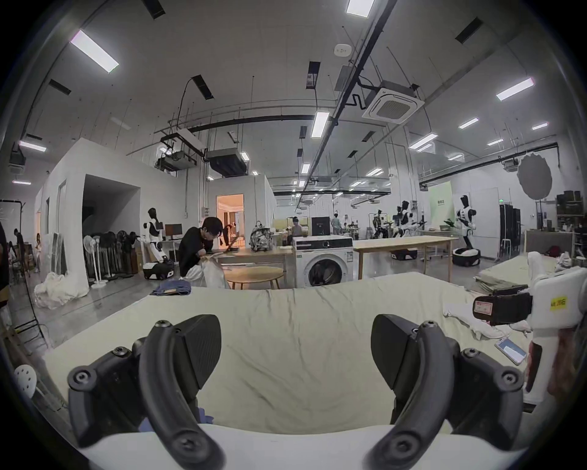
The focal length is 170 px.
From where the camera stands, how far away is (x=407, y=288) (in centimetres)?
91.4

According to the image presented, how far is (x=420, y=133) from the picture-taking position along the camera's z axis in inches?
222.60

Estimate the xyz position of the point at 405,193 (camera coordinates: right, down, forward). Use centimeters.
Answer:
(448.8, -167.5, 593.7)

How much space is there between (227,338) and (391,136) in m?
8.349

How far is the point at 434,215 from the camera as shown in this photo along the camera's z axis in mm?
4244

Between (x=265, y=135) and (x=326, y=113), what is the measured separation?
4.658 m

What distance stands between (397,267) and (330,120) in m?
4.152

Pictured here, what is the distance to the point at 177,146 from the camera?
4630 mm

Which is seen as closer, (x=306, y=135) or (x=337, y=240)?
(x=337, y=240)

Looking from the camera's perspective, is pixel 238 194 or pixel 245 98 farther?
pixel 238 194

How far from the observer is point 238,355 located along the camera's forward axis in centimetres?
46.6

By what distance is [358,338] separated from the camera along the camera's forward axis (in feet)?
1.766

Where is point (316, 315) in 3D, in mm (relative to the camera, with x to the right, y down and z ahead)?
(106, 368, 744)

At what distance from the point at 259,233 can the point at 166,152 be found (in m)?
5.350

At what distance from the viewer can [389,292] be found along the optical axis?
35.59 inches

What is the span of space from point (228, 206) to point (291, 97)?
4.969 m

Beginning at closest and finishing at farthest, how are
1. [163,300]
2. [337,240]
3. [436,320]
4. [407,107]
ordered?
[436,320], [163,300], [337,240], [407,107]

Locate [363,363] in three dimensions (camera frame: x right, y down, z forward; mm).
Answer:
(209, 385, 404)

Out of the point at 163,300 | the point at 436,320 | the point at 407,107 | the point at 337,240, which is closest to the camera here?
the point at 436,320

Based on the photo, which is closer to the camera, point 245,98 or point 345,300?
point 345,300

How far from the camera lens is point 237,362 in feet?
1.417

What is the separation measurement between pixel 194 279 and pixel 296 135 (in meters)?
7.680

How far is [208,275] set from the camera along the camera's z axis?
162.0cm
